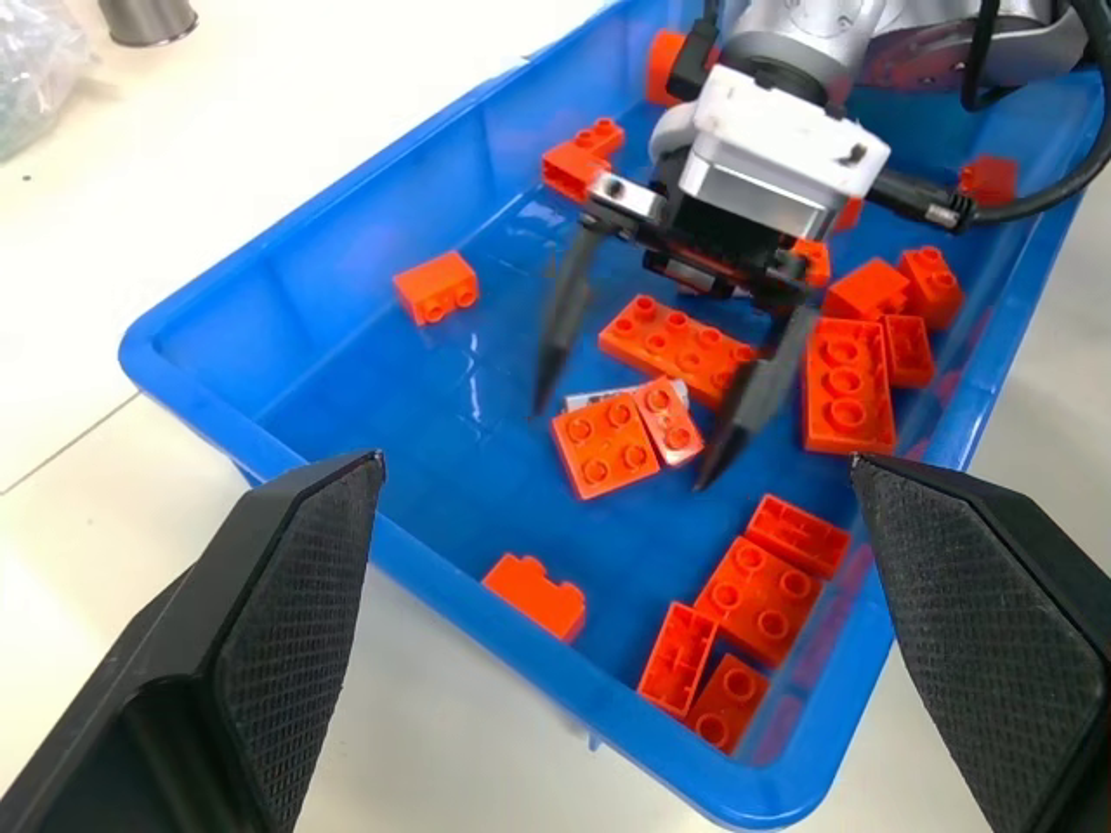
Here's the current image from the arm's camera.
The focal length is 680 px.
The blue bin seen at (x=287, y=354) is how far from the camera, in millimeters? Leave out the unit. 255
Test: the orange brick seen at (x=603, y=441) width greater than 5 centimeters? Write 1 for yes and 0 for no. 0
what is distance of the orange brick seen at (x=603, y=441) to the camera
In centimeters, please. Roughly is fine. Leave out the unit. 23
